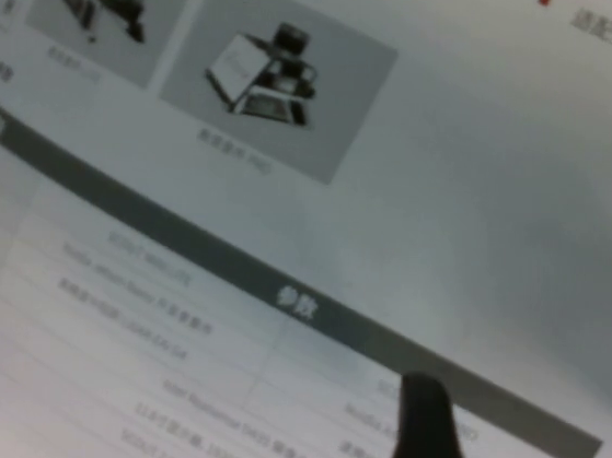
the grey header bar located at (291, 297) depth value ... 143 millimeters
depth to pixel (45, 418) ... 160 millimeters
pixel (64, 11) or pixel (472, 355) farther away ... pixel (64, 11)
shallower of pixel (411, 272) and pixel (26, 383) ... pixel (411, 272)
